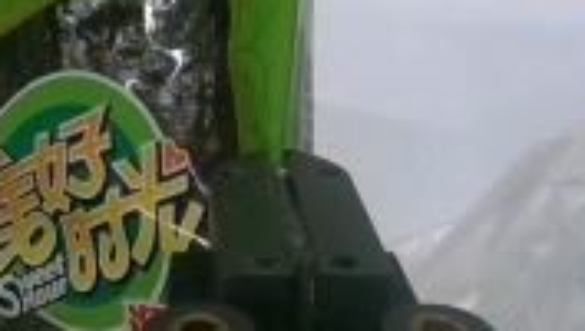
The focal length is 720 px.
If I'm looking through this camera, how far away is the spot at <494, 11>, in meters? approximately 0.359 metres
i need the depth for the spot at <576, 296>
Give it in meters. approximately 0.266 metres
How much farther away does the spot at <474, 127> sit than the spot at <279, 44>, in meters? approximately 0.215 metres
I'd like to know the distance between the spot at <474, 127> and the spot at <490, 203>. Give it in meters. approximately 0.047 metres
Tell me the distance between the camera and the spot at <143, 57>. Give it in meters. approximately 0.124 metres
